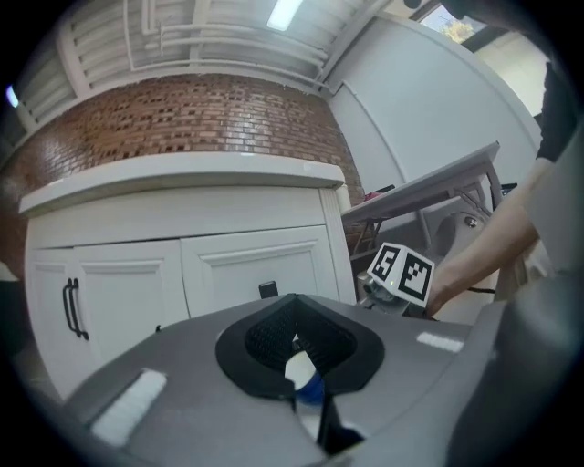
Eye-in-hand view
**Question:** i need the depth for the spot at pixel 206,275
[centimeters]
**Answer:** 20 cm.

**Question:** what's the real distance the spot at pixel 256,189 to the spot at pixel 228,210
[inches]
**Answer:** 3 in.

